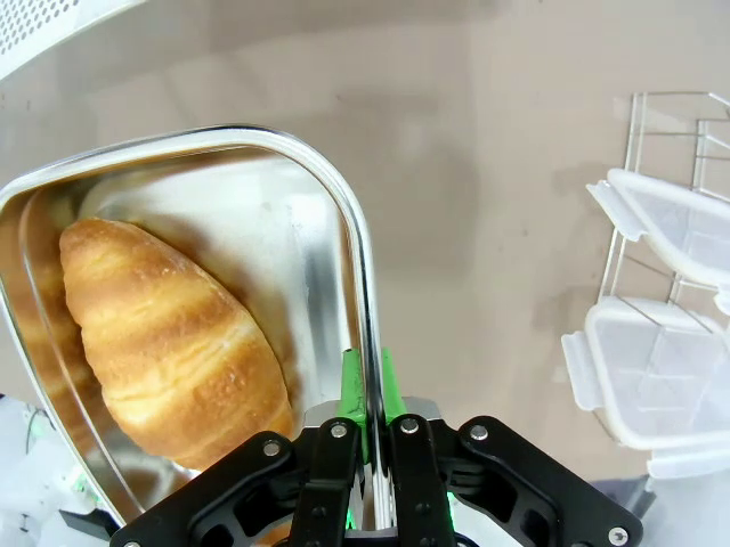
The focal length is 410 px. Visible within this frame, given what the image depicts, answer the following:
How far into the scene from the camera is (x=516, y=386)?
1.275 ft

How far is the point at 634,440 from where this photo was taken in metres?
0.226

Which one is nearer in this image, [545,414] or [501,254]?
[501,254]

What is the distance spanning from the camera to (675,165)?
0.307 metres

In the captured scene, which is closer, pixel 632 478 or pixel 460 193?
pixel 460 193

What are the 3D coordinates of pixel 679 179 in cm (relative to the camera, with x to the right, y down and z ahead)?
(30.3, -10.0, 31.1)

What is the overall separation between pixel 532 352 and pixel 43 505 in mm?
823

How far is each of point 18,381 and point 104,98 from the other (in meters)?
0.424

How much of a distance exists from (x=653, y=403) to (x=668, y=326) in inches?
4.13

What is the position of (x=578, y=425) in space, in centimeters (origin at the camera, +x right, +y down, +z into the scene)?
(23.8, 15.9, 40.2)

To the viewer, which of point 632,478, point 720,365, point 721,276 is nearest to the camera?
point 721,276

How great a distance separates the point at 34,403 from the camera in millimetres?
448

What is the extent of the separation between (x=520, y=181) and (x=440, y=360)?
178 millimetres

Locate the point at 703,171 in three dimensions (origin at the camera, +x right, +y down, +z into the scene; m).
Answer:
(0.336, -0.111, 0.304)

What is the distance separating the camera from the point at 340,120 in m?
0.320

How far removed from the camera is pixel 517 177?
1.069 feet

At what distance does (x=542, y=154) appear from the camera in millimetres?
318

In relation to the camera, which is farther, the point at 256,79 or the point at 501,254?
the point at 501,254

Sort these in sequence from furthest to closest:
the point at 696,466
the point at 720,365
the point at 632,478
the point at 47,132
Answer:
the point at 632,478
the point at 47,132
the point at 720,365
the point at 696,466

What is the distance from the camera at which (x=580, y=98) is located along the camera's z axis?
11.78 inches

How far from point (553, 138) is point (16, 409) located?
3.595 ft

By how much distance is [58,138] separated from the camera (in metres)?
0.329

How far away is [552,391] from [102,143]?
51.6 cm
